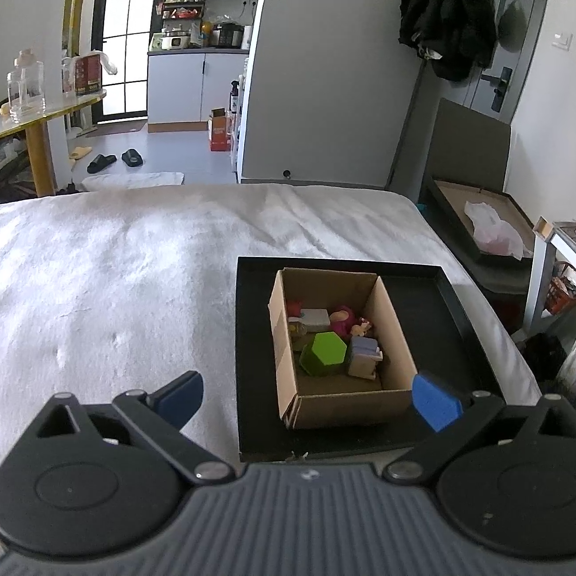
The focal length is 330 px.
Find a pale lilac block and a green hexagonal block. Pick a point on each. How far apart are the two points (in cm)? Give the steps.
Pale lilac block: at (364, 354), depth: about 44.9 cm
Green hexagonal block: at (325, 352), depth: about 43.9 cm
Offset in the image plane: about 5.5 cm
Depth offset = 44.9 - 43.9 = 1.0 cm
Distance = sqrt(offset in the image plane^2 + depth offset^2) = sqrt(5.5^2 + 1.0^2) = 5.6 cm
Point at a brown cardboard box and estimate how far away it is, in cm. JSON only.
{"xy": [283, 354], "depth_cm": 39.7}
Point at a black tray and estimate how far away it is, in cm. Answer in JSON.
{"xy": [441, 309], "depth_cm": 62.7}
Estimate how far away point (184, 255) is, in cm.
61.9
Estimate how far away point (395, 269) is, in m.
0.661
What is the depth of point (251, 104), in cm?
153.8
